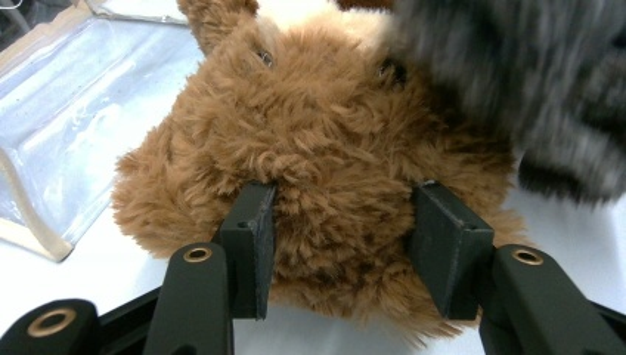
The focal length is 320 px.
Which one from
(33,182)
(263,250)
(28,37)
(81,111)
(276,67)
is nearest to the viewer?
(263,250)

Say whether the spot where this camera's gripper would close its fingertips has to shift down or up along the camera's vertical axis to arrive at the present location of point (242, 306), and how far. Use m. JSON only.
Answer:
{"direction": "down", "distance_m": 0.022}

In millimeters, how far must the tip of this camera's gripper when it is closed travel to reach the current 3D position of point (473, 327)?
93

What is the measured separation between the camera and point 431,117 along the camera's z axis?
9.0cm

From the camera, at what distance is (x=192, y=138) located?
0.330 ft

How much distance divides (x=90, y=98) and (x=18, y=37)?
0.463 feet

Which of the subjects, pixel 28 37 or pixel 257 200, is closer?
pixel 257 200

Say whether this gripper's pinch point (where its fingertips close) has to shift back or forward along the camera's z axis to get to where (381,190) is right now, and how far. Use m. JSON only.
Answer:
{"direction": "back", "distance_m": 0.024}

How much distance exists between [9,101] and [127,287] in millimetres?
234

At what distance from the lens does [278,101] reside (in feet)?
0.306

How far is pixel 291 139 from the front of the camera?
91 mm

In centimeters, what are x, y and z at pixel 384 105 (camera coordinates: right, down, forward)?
(2.0, -2.0, 9.0)

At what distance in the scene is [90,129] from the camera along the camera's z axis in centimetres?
25.2

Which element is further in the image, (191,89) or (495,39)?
(191,89)

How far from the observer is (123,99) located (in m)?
0.270

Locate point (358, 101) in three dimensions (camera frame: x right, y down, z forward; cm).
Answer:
(1.3, -2.2, 9.1)

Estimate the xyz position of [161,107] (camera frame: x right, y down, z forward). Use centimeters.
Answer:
(-12.4, -5.7, 26.0)

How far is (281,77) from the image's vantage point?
0.314 ft

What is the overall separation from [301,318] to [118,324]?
0.111m

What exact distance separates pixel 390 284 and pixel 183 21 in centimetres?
33.8

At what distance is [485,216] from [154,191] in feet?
0.341

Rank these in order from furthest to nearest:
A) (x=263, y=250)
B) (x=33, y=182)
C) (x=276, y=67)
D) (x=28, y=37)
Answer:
(x=28, y=37) → (x=33, y=182) → (x=276, y=67) → (x=263, y=250)

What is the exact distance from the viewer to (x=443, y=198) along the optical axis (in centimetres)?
8.2

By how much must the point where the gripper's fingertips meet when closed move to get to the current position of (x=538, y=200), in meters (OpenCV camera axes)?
(0.120, 0.006, 0.070)

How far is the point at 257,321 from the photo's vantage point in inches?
6.28

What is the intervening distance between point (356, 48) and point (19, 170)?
26.6cm

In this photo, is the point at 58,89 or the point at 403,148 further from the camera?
the point at 58,89
